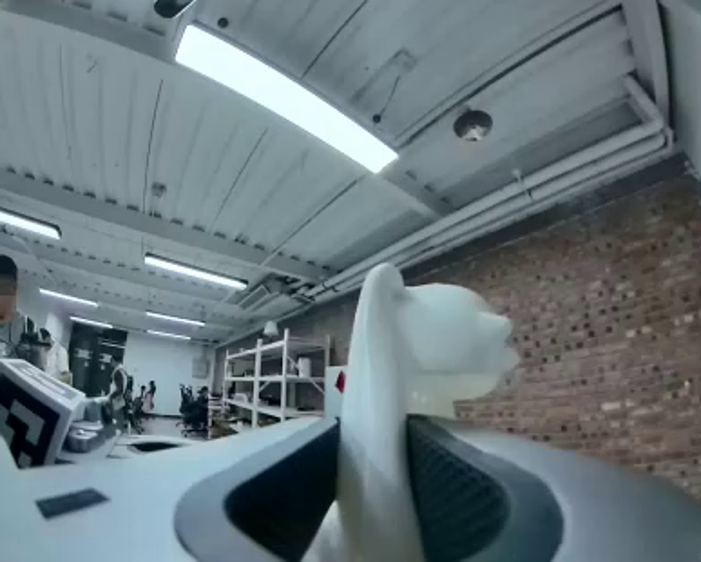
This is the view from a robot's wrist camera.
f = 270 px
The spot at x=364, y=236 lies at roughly 2.9 m from the camera.
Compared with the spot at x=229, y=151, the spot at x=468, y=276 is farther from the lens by 0.4 m.
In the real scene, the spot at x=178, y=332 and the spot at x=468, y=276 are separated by 5.2 m, point to point.
